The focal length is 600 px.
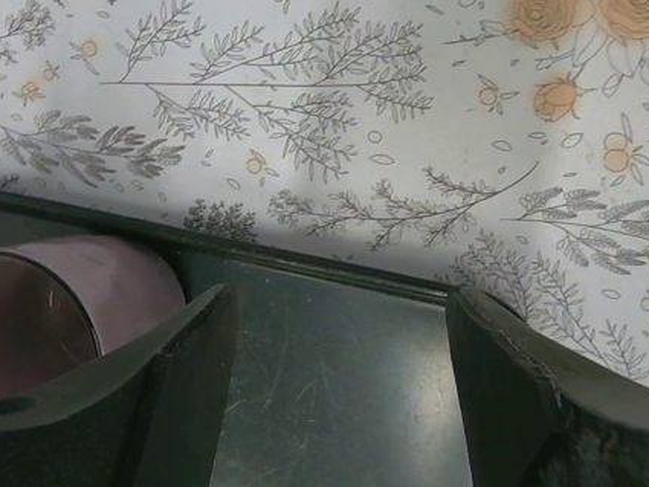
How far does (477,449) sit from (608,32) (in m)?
0.211

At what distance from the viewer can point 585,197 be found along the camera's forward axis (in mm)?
267

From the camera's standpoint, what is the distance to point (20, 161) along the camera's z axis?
328 mm

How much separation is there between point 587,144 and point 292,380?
7.23 inches

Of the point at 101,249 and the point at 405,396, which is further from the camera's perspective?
the point at 405,396

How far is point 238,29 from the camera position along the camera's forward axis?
29.0 cm

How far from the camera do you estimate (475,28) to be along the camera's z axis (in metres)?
0.266

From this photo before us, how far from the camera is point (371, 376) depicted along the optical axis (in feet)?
0.987

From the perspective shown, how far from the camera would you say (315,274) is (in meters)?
0.295

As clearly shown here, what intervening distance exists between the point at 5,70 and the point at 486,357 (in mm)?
313

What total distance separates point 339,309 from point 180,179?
0.105 meters

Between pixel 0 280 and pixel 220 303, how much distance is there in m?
0.189

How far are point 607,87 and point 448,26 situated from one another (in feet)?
0.248

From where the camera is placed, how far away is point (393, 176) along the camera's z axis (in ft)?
0.933

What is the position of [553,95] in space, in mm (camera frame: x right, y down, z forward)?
(103, -67, 263)

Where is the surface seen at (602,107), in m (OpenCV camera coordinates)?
(0.124, -0.060, 0.259)

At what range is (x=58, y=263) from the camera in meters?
0.248

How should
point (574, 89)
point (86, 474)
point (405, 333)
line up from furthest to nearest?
point (405, 333)
point (574, 89)
point (86, 474)

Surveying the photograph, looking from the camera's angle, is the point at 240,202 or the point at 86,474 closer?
the point at 86,474

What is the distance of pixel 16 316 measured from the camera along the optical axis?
301 millimetres

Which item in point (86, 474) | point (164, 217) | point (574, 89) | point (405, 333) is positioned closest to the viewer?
point (86, 474)

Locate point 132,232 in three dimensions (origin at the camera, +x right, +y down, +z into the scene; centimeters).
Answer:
(-9.6, -0.5, 30.4)

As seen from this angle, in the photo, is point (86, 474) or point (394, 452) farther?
point (394, 452)
